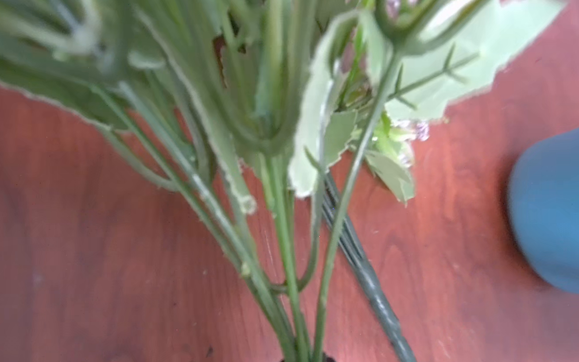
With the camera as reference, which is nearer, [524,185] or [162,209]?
[162,209]

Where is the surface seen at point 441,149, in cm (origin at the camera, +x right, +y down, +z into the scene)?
(10.1, -1.9, 19.2)

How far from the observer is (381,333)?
0.15 metres

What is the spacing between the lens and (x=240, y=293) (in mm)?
136

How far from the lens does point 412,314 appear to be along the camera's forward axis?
6.21 inches

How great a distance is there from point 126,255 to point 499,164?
0.768 ft

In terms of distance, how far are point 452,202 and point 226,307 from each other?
148 mm

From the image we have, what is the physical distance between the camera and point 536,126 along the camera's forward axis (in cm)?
22.5

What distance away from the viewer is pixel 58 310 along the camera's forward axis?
0.12 meters

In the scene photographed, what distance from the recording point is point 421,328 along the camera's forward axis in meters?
0.16

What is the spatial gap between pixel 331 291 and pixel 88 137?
0.423ft

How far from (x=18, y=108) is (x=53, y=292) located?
0.237 ft

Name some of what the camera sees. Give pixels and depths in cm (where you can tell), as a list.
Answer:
- stems (285,247)
- darker stem (374,293): 15.2 cm

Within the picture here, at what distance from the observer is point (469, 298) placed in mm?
171

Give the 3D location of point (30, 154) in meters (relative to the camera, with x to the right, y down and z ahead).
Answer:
(-0.104, -0.009, 0.129)

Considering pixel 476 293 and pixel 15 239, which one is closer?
pixel 15 239

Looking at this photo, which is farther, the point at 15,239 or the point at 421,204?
the point at 421,204

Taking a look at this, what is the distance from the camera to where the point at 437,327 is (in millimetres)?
160
